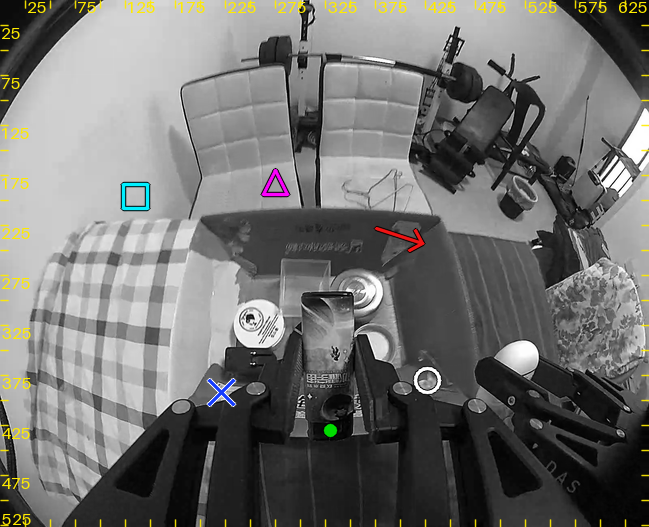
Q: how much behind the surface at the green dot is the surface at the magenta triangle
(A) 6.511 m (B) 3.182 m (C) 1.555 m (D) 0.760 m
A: (D) 0.760 m
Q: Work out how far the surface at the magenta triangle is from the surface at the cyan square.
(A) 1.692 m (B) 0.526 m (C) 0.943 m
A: (B) 0.526 m
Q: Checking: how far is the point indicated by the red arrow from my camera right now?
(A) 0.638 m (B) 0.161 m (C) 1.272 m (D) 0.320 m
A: (D) 0.320 m
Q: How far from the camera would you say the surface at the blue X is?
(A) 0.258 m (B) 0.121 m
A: (A) 0.258 m
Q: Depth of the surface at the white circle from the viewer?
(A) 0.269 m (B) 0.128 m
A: (A) 0.269 m
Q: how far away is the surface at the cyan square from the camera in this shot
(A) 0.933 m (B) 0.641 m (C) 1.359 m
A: (B) 0.641 m
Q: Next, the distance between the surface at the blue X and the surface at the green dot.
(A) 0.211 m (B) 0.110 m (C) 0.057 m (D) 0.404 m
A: (A) 0.211 m
